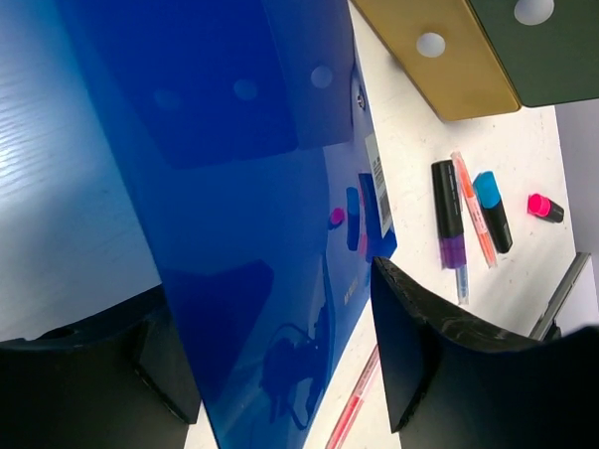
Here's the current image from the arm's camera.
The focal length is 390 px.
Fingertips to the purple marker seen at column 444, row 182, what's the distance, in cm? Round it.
approximately 26 cm

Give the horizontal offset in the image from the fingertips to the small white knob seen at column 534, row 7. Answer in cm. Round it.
right 15 cm

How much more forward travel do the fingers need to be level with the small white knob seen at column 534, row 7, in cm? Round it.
approximately 18 cm

